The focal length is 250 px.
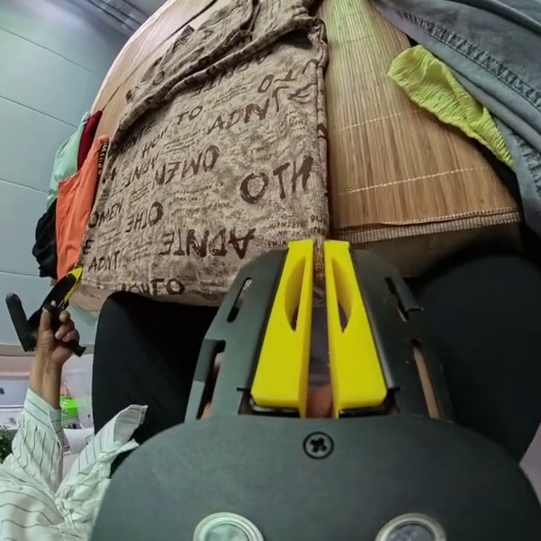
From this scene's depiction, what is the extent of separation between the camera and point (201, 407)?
0.211 ft

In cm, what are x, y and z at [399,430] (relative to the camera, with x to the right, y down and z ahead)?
(2.6, 3.6, 4.4)

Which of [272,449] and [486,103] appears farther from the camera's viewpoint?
[486,103]

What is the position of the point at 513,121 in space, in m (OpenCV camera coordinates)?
(0.107, -0.069, 0.065)

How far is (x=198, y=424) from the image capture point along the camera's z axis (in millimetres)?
54

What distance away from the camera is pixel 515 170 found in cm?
6.8

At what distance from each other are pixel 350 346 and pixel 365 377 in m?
0.011

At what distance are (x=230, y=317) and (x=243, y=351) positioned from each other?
0.052 ft

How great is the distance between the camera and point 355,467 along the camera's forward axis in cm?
4.1

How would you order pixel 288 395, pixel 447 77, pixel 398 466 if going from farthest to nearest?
pixel 447 77 → pixel 288 395 → pixel 398 466

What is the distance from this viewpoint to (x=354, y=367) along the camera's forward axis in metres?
0.065

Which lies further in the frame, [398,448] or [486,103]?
[486,103]

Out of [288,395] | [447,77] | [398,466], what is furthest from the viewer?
[447,77]

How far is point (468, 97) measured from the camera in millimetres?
80

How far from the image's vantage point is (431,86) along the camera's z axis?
92 millimetres

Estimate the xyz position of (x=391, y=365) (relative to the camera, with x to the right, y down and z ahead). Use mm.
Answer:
(33, 27, 62)

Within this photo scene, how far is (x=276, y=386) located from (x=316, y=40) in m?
0.216

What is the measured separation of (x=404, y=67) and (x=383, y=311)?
0.137 metres

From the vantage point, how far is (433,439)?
0.040 m

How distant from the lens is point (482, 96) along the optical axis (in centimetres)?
7.4

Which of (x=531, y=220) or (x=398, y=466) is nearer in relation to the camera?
(x=398, y=466)

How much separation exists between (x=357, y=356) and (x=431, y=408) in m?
0.026
